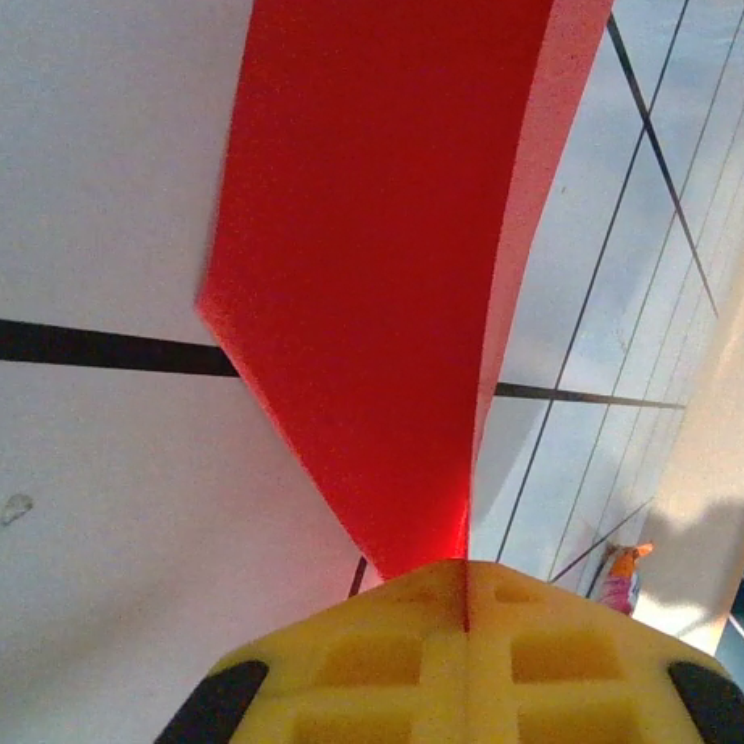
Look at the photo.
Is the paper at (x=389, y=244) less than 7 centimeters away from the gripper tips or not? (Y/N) Y
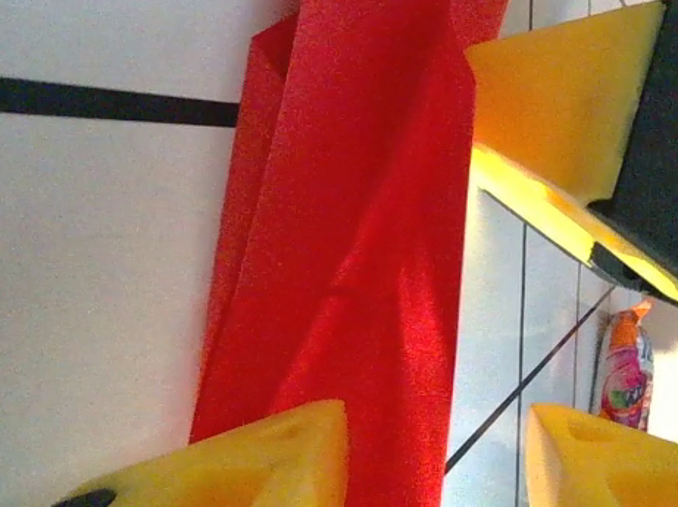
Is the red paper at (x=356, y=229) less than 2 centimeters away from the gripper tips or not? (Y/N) N
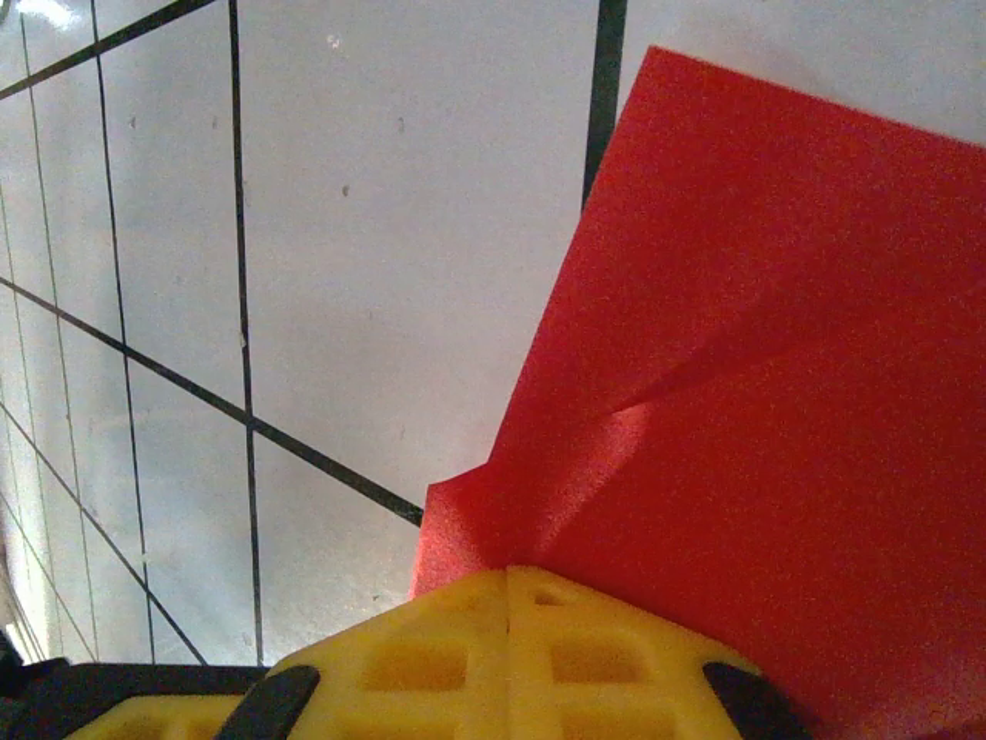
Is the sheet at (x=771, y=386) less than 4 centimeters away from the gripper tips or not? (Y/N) N
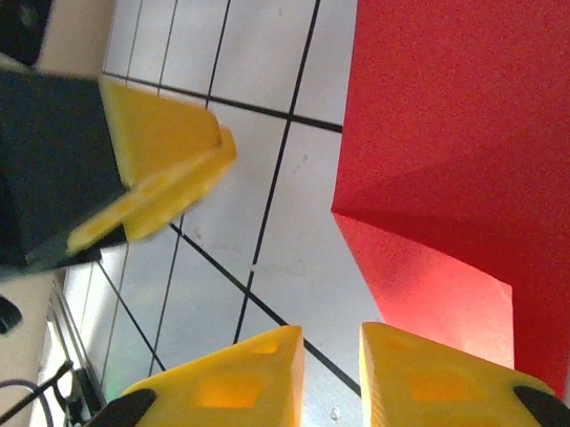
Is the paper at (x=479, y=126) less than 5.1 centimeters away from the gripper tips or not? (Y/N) N
